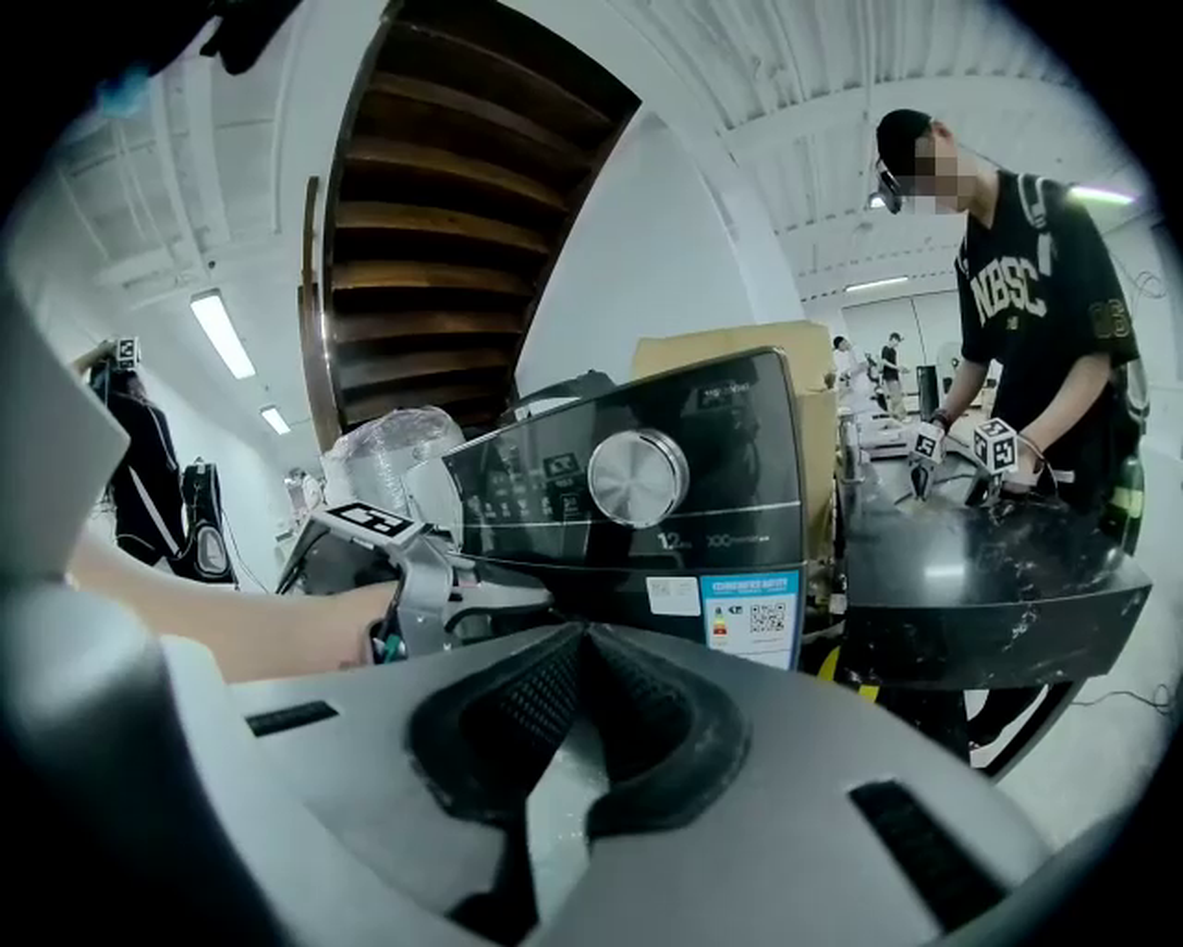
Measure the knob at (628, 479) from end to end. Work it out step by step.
Physical span ~ 6.5 cm
Edges: (588, 479), (688, 479)
Span in pixels = 688 - 588 = 100 px
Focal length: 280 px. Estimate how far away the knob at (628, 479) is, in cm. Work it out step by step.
Depth = focal length * physical span / span in pixels = 280 * 6.5 / 100 = 18.2 cm
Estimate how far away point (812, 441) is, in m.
0.528
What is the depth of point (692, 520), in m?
0.178
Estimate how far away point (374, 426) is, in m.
0.780
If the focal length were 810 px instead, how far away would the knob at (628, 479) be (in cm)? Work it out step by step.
Depth = focal length * physical span / span in pixels = 810 * 6.5 / 100 = 52.6 cm
